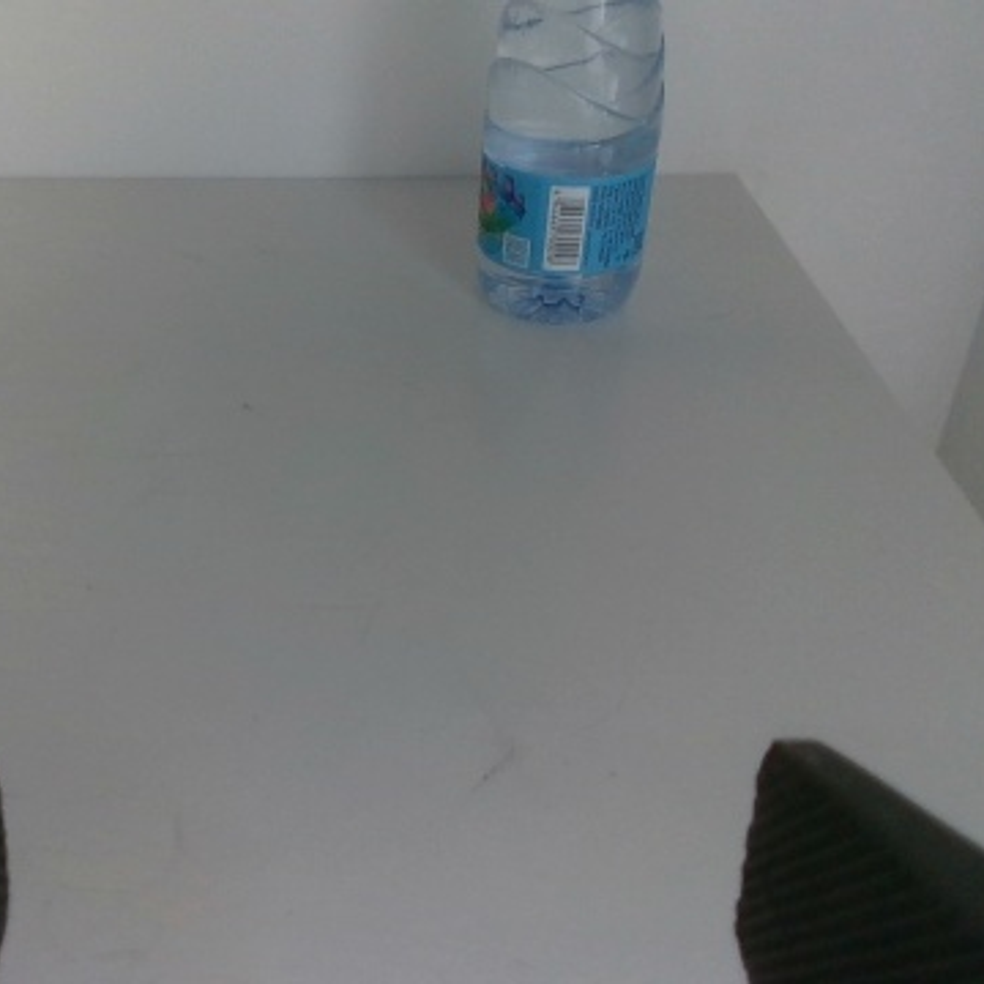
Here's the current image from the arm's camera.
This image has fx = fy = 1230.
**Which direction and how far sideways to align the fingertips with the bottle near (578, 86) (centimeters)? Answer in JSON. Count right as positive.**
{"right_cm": 8.3}

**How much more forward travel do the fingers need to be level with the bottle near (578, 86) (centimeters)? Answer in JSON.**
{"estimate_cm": 35.2}

